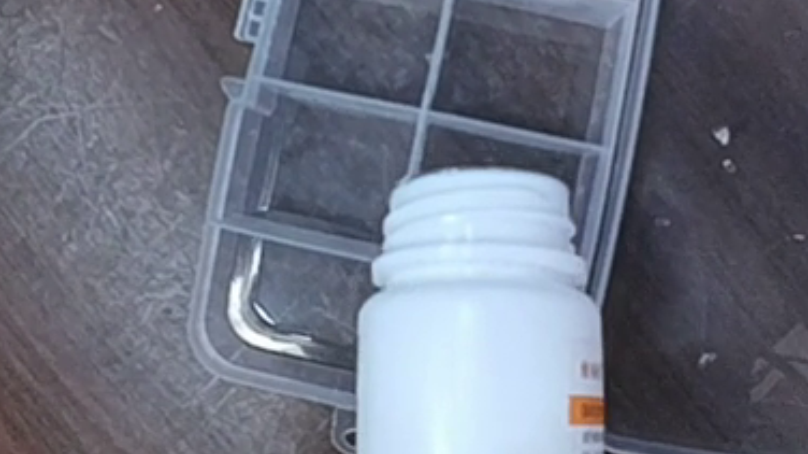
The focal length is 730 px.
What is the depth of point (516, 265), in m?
0.086
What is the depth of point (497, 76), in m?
0.135
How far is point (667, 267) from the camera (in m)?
0.136
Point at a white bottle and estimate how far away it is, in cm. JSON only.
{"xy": [480, 330], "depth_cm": 8.1}
